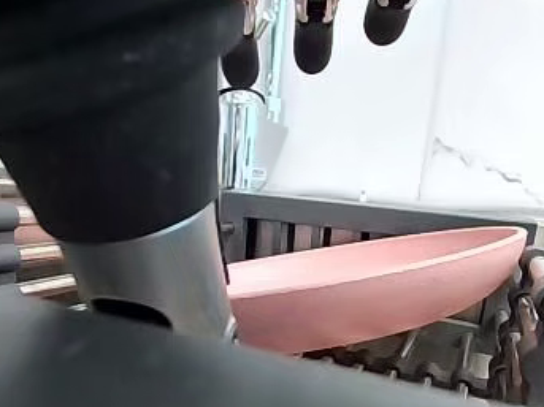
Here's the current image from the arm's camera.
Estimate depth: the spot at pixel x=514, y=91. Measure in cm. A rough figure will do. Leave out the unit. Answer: 51
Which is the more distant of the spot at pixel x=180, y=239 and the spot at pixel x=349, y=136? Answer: spot at pixel x=349, y=136
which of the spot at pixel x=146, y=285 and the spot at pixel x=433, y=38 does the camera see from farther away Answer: spot at pixel x=433, y=38
